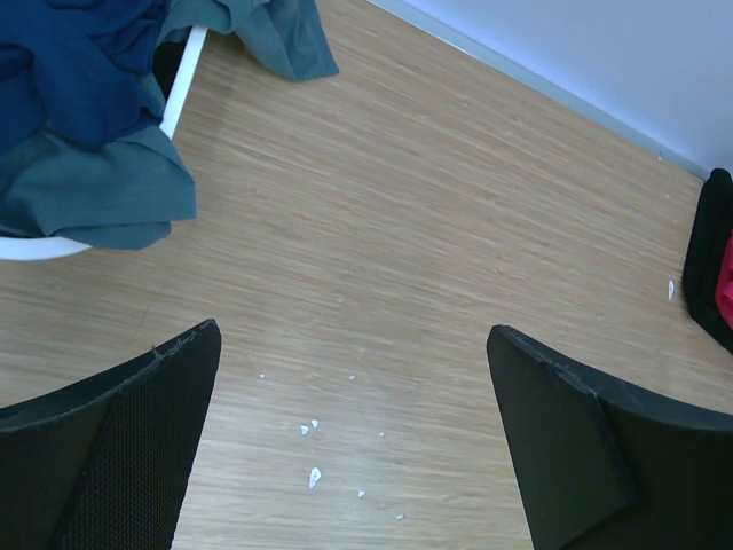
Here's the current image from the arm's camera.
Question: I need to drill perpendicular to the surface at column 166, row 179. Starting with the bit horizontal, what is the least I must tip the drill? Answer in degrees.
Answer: 62

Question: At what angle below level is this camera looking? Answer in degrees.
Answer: 65

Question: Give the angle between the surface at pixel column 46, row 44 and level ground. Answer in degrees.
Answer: 66

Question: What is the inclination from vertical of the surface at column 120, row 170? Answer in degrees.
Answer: 87

